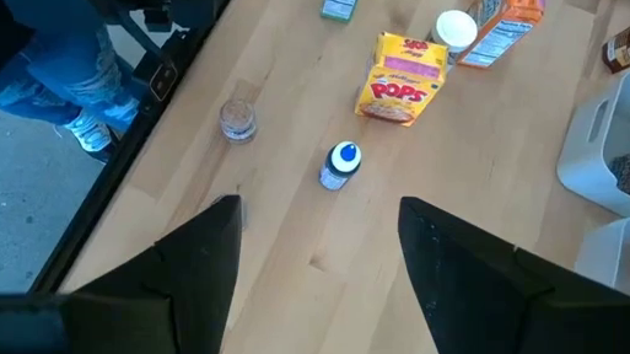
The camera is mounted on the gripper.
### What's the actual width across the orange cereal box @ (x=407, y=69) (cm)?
7.2

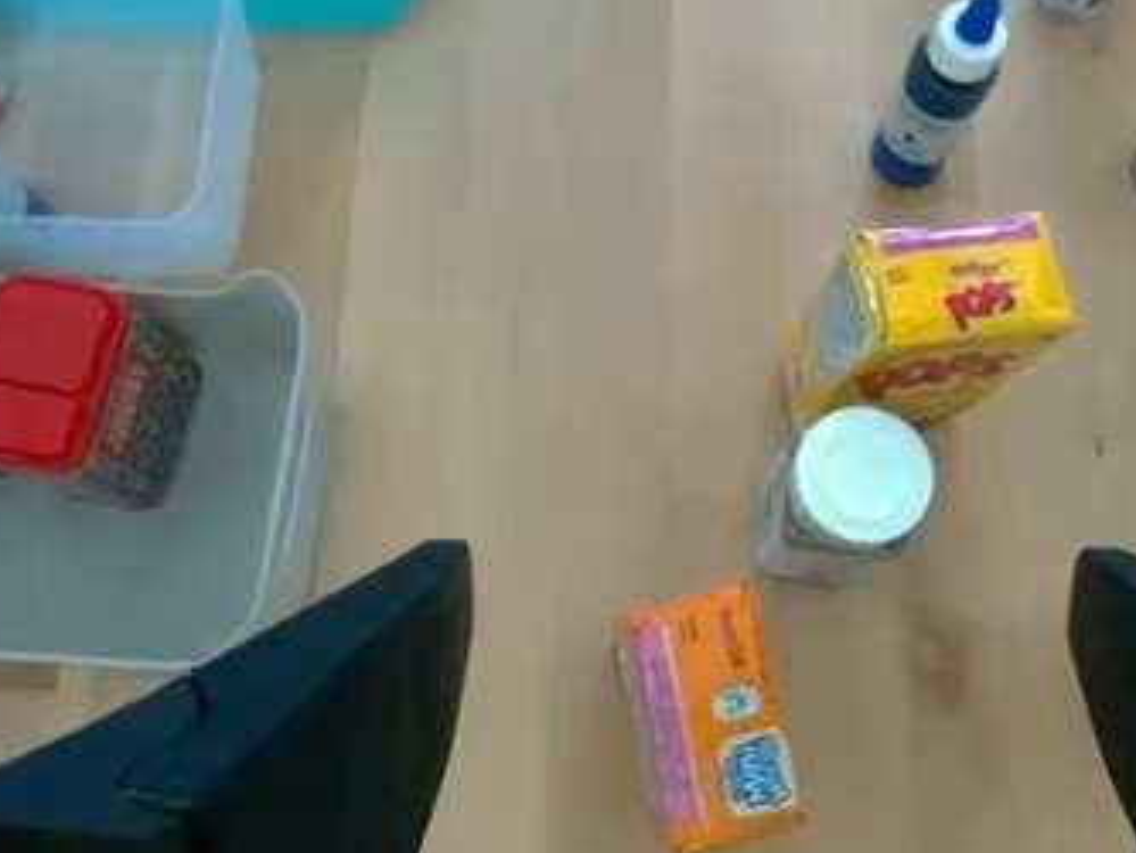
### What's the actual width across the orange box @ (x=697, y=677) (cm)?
4.2

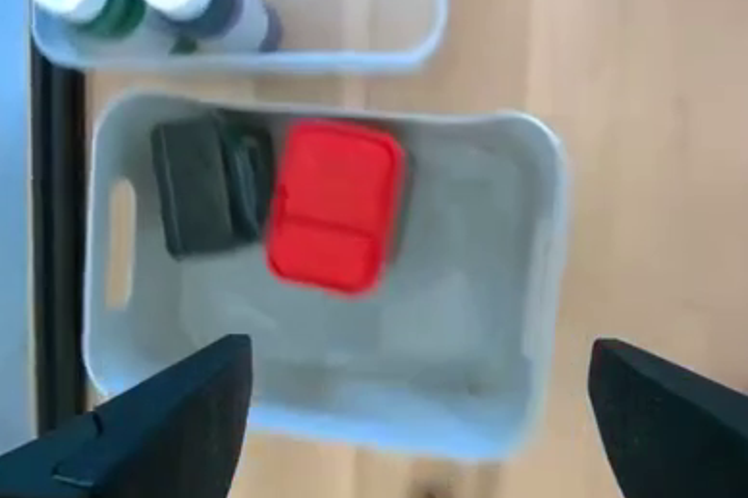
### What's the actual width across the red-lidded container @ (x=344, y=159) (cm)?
5.0

